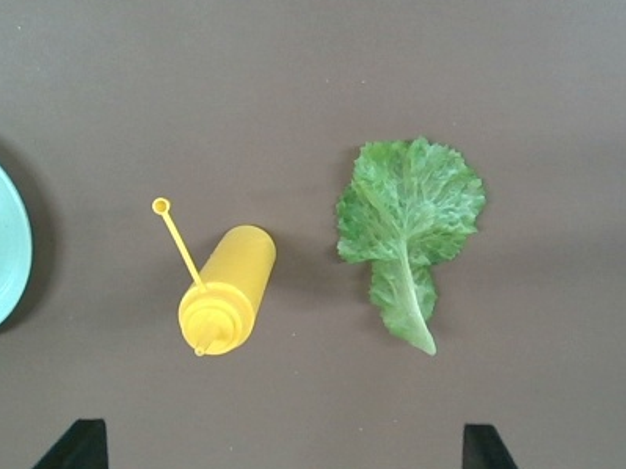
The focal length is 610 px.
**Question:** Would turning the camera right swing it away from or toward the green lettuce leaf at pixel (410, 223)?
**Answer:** toward

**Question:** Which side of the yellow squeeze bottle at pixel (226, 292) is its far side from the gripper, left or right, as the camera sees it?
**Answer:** left

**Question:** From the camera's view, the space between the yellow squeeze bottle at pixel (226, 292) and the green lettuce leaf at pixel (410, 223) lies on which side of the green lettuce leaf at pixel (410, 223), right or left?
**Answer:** left

